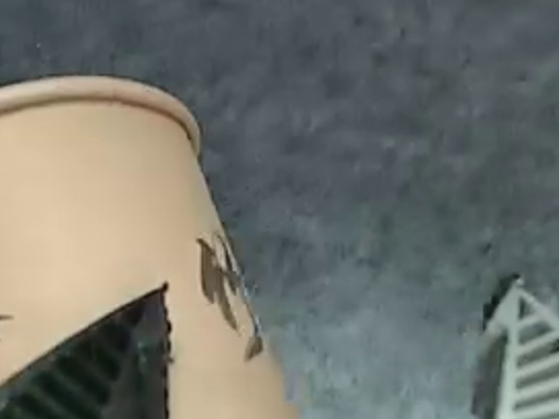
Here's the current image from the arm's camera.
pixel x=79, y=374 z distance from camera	11.2 cm
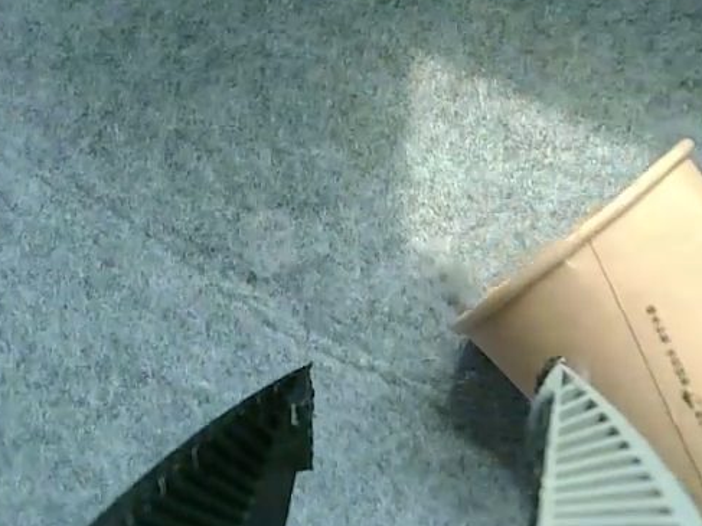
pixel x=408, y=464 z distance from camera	20.4 cm
